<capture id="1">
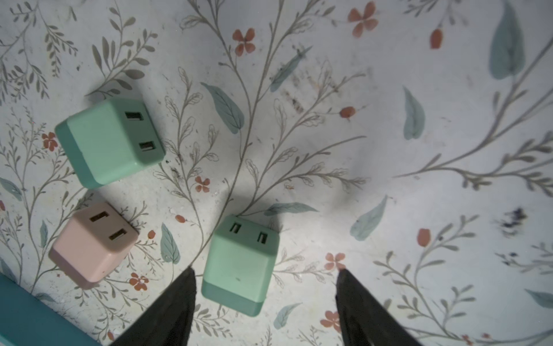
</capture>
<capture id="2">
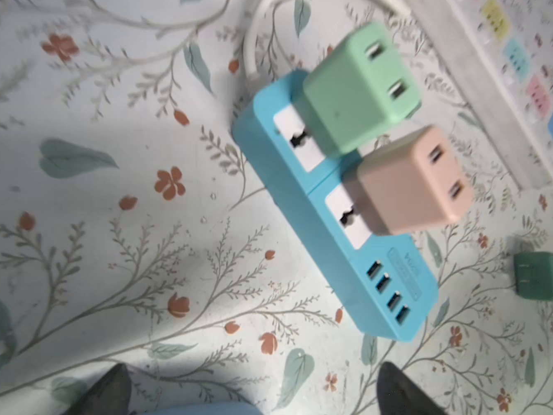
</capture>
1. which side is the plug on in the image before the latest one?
left
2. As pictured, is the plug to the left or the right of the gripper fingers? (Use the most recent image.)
right
